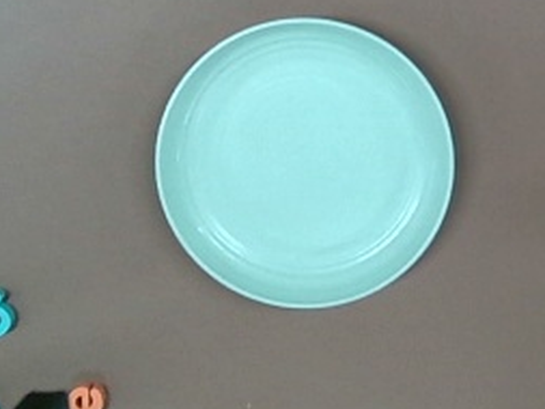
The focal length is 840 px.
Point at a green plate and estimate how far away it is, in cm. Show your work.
Position in the image: (304, 164)
Edges: (156, 163), (455, 163)
Size in pixels = 455 - 156 = 299 px
Actual size ≈ 20.1 cm
Distance from the camera = focal length * actual size / size in pixels = 840 * 20.1 / 299 = 56.5 cm
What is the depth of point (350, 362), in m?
0.606
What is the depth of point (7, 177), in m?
0.582
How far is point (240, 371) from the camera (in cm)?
60.7
